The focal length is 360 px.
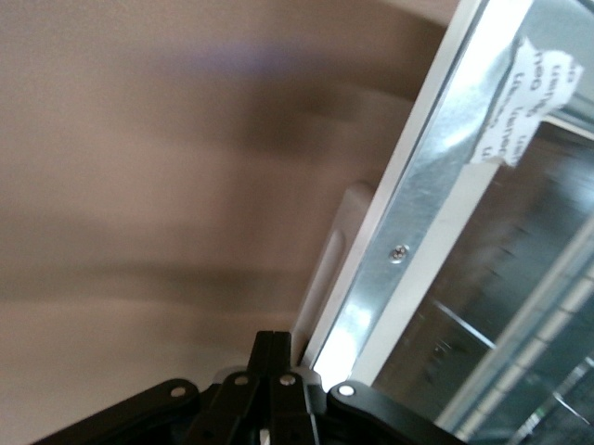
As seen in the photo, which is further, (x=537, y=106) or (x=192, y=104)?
(x=192, y=104)

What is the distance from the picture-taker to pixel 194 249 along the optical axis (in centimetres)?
17.9

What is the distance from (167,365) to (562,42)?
0.779 feet

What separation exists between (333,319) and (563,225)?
15.2 cm

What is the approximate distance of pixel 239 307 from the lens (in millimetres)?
205

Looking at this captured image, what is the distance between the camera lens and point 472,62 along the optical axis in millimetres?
96

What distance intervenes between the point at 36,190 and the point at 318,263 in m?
0.129

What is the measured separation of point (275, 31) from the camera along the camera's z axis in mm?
140

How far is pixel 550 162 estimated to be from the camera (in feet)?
0.590

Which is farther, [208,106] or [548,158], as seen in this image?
[548,158]

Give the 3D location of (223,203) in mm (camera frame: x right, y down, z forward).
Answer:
(-37, -9, 170)

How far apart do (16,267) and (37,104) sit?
7.8 cm

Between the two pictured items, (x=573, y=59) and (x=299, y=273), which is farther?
(x=299, y=273)

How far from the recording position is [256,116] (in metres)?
0.154

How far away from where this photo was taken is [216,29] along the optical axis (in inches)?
5.30

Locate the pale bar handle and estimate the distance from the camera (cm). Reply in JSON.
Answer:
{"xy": [329, 269], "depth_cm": 15.6}

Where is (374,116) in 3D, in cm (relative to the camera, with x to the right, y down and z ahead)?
(3.4, -5.0, 16.7)

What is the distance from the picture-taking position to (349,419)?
3.74 inches
